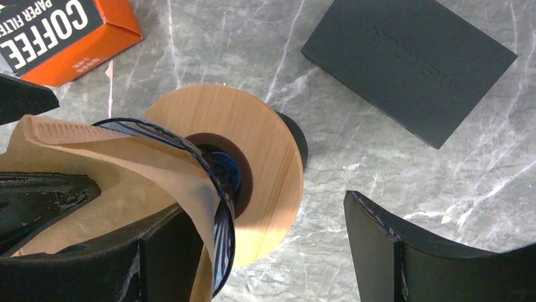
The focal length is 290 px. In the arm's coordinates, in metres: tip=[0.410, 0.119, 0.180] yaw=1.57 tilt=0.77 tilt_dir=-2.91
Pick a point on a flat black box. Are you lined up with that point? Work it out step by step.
Flat black box: pixel (409, 63)
Going straight down, the gripper lands at: (289, 185)
Offset right in the picture ≈ 0.084 m
Offset up in the picture ≈ 0.090 m
Picture right, in the arm's axes = (cos(yaw), sin(yaw)) = (cos(1.57), sin(1.57)) = (0.001, 1.000)
Picture up, in the arm's axes = (-sin(yaw), cos(yaw)) = (-1.000, 0.001)
Move = offset right * picture right + offset up * picture up = 0.084 * (0.001, 1.000) + 0.090 * (-1.000, 0.001) = (-0.090, 0.084) m
New position = tip + move = (0.410, 0.119) + (-0.090, 0.084) = (0.320, 0.203) m
Length of the move = sqrt((-0.090)^2 + 0.084^2) = 0.123 m
Lined up (within 0.02 m)? 0.123 >= 0.02, so no
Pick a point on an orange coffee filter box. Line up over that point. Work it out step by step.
Orange coffee filter box: pixel (63, 30)
Going straight down, the gripper lands at: (289, 185)
Offset right in the picture ≈ -0.254 m
Offset up in the picture ≈ 0.130 m
Picture right, in the arm's axes = (cos(yaw), sin(yaw)) = (cos(1.57), sin(1.57)) = (0.001, 1.000)
Picture up, in the arm's axes = (-sin(yaw), cos(yaw)) = (-1.000, 0.001)
Move = offset right * picture right + offset up * picture up = -0.254 * (0.001, 1.000) + 0.130 * (-1.000, 0.001) = (-0.130, -0.254) m
New position = tip + move = (0.410, 0.119) + (-0.130, -0.254) = (0.280, -0.135) m
Length of the move = sqrt((-0.130)^2 + (-0.254)^2) = 0.285 m
Lined up to begin with (within 0.02 m)? 0.285 >= 0.02, so no
